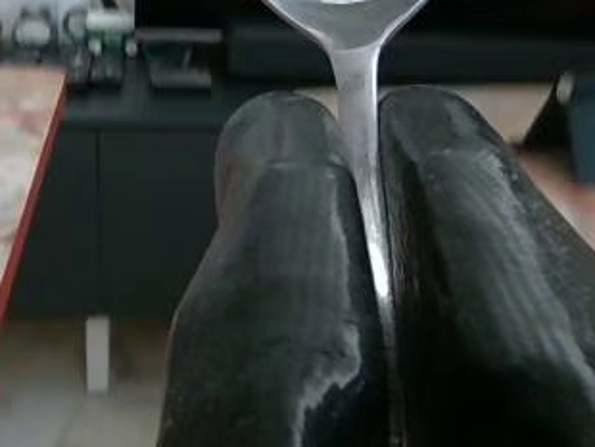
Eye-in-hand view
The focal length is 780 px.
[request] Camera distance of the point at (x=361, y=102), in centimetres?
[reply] 10.8 cm
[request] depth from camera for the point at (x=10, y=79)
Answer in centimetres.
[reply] 72.2 cm
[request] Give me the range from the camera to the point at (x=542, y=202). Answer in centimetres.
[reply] 7.4 cm
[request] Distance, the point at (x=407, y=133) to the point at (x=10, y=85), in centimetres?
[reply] 68.8 cm
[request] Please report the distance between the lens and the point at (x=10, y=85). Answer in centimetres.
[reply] 70.4 cm
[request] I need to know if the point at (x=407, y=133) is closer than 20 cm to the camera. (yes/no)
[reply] yes
